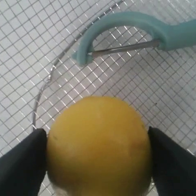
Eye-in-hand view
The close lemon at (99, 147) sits 1.2 inches from the gripper's fingertips.
